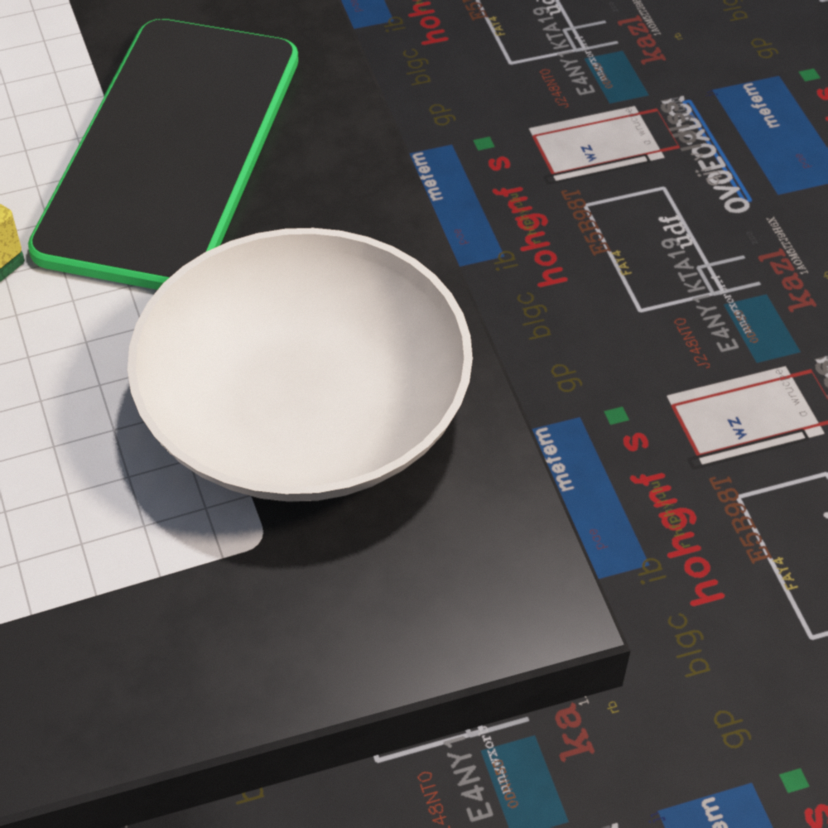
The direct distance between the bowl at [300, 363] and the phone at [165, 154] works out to 12.8 cm.
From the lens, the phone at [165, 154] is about 69.9 cm away.
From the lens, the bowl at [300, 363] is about 63.5 cm away.
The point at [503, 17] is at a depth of 192.0 cm.
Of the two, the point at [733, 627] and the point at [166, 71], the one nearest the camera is the point at [166, 71].
